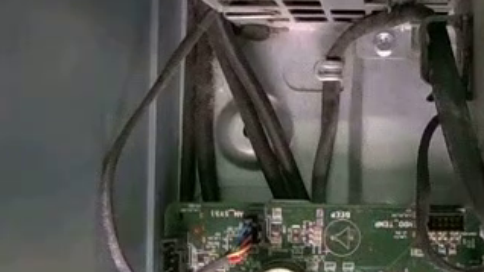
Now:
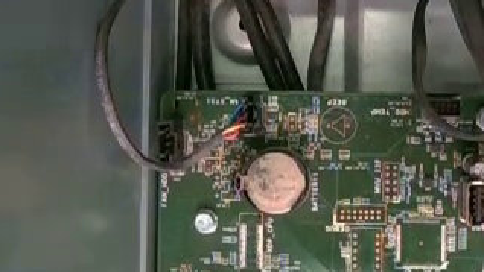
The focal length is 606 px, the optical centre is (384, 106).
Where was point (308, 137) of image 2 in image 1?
[312, 249]
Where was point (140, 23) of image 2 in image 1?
[145, 142]
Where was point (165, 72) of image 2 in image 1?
[169, 183]
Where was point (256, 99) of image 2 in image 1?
[260, 213]
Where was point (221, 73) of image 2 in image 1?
[225, 178]
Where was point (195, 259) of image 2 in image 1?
out of view
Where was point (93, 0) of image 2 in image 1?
[98, 139]
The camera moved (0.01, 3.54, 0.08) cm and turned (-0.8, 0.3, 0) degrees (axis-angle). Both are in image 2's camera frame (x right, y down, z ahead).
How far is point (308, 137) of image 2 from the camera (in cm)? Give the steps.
Same point in image 1: (312, 249)
Lens distortion: small
Without the rotation = (312, 249) rotated by (0.8, -0.3, 0) degrees = (309, 240)
Disparity in y = 240 - 137 = 103 px
Pixels from centre = 240 - 106 = 134 px
Depth = (focal length × move down - pixels from centre × move ahead) / disparity = (606 × 3.54 - 134 × 0.08) / 103 = (2145.24 - 10.72) / 103 = 2134.52 / 103 = 20.7 cm
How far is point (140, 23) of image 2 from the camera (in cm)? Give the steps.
Same point in image 1: (145, 142)
Lens distortion: small
Without the rotation = (145, 142) rotated by (0.8, -0.3, 0) degrees = (142, 134)
Disparity in y = 134 - 23 = 111 px
Pixels from centre = 134 - 106 = 28 px
Depth = (focal length × move down - pixels from centre × move ahead) / disparity = (606 × 3.54 - 28 × 0.08) / 111 = (2145.24 - 2.24) / 111 = 2143 / 111 = 19.3 cm
